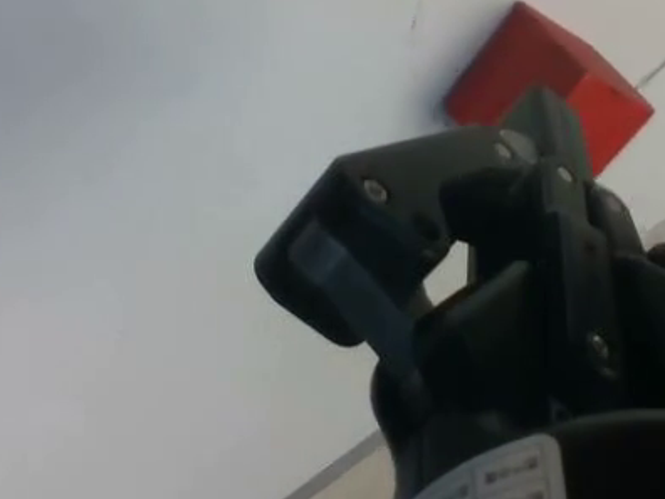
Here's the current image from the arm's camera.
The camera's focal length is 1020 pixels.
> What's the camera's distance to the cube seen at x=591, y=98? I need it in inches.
I'd say 14.1 inches.
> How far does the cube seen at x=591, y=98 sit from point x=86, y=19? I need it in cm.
Around 17.1 centimeters.
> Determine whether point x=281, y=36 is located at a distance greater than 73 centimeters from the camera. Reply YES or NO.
NO
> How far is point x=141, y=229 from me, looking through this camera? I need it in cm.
The camera is 39.3 centimeters from point x=141, y=229.
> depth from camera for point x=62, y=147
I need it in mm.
Maybe 354 millimeters.
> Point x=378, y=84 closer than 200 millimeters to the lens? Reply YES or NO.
NO
